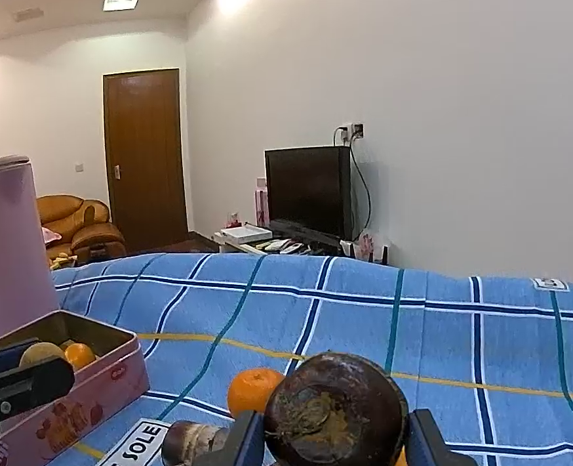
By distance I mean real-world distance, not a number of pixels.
dist the spot at pixel (x=341, y=286) to the spot at pixel (x=333, y=386):
284 millimeters
front-most of the spot at pixel (x=499, y=75), the spot at pixel (x=341, y=286):
The spot at pixel (x=341, y=286)
sensor-to-spot at pixel (x=84, y=167) distance:
3992 millimeters
distance the spot at pixel (x=305, y=131) to the spot at pixel (x=517, y=84):
1338 millimeters
Euclidean distance the spot at pixel (x=499, y=75) to the spot at pixel (x=478, y=327):
1212 millimeters
larger camera distance the spot at pixel (x=305, y=131) or the spot at pixel (x=517, y=84):
The spot at pixel (x=305, y=131)
